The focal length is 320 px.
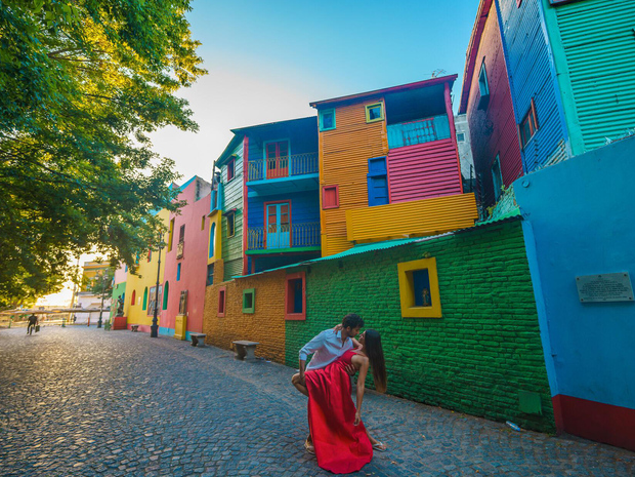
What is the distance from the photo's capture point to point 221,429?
4756 mm

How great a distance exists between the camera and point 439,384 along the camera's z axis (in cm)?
542

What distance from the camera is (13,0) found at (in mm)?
4836

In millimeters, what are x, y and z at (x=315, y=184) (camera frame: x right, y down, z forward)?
(3, -2492, 14869)

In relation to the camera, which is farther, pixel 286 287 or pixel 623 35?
pixel 286 287

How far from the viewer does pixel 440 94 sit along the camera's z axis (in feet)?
42.3

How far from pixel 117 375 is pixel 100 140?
276 inches

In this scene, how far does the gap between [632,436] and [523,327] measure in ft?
4.98

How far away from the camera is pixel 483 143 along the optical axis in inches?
528

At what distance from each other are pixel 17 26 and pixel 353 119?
33.8ft

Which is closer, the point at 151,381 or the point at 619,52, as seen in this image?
the point at 619,52

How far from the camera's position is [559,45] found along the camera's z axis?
6.47 meters

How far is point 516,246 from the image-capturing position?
179 inches

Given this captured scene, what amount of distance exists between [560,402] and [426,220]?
680 centimetres

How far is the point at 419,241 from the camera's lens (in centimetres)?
592

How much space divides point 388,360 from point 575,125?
19.7 feet

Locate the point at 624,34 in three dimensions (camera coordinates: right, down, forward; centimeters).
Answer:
(635, -421, 610)

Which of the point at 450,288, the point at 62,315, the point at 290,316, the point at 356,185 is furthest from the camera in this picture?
the point at 62,315

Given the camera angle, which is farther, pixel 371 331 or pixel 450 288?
pixel 450 288

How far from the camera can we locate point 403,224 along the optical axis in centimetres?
1052

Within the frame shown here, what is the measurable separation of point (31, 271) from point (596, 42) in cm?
1752

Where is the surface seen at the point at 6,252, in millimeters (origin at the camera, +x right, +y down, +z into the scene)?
(-10263, 467, 11777)

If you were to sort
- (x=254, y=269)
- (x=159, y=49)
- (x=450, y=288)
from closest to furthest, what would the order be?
1. (x=450, y=288)
2. (x=159, y=49)
3. (x=254, y=269)
